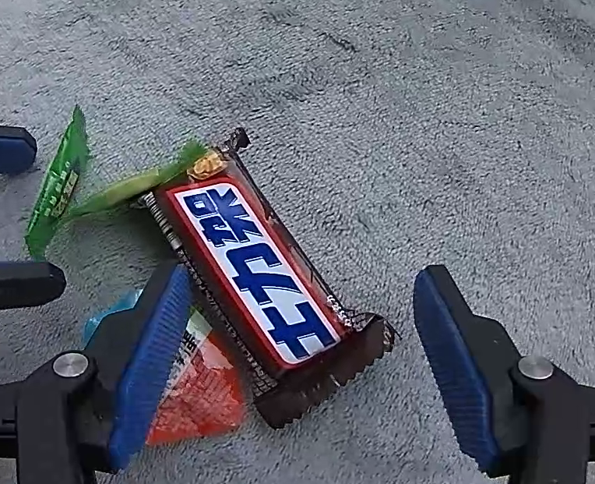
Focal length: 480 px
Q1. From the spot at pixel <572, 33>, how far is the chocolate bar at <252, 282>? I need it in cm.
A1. roughly 14.5 cm

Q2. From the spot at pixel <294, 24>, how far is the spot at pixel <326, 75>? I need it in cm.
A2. roughly 2.2 cm

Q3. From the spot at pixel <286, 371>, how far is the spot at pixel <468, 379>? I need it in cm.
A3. roughly 5.0 cm

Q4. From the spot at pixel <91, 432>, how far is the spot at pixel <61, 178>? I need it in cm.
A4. roughly 8.2 cm

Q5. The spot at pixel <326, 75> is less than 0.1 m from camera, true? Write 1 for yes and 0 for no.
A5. 0

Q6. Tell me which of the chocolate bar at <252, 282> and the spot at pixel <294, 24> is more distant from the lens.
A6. The spot at pixel <294, 24>, I'd say.

